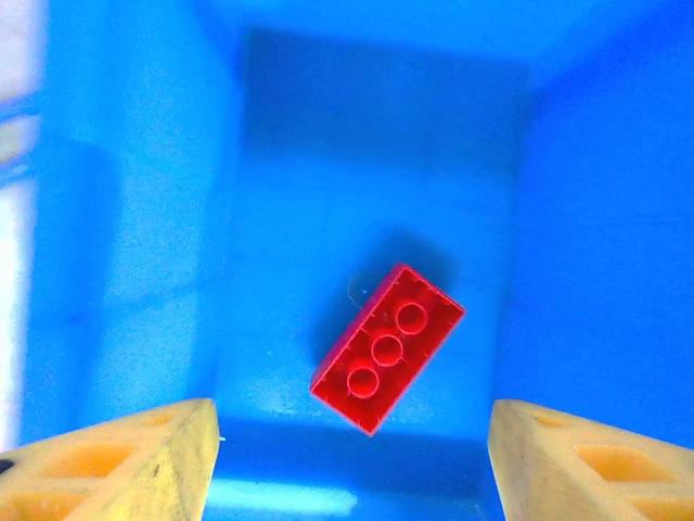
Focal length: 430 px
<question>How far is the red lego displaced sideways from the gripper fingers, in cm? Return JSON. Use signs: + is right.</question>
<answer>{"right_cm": 2.0}</answer>
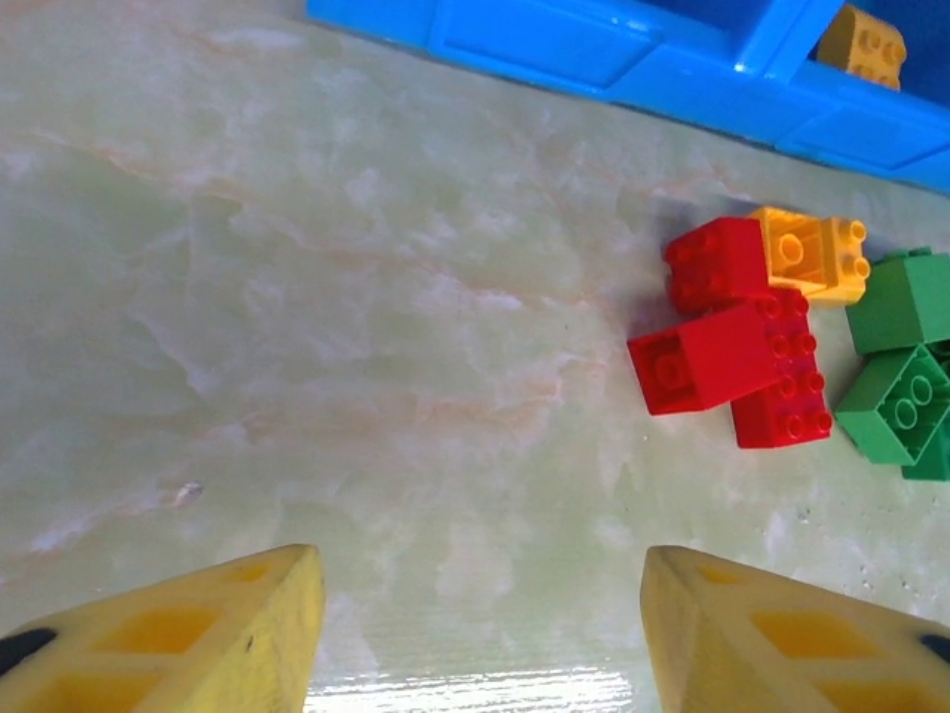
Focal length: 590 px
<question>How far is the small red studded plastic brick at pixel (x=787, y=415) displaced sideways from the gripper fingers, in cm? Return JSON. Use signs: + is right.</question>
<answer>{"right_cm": 12.0}</answer>
